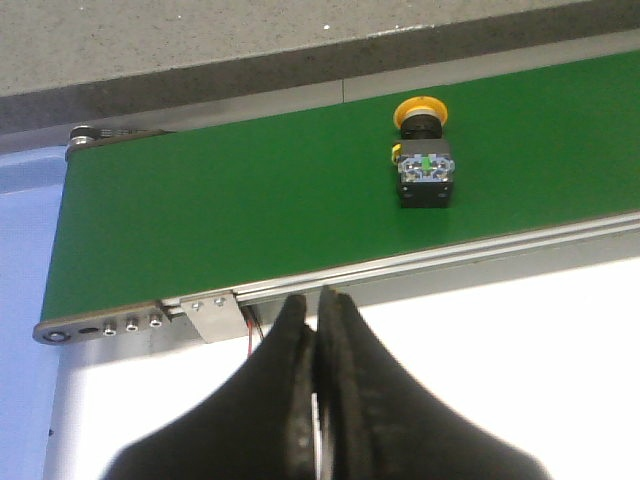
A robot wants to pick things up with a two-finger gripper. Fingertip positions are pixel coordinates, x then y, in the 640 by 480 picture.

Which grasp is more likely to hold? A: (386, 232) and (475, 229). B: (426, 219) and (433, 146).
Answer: B

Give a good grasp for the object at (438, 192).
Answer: [[381, 181], [463, 176]]

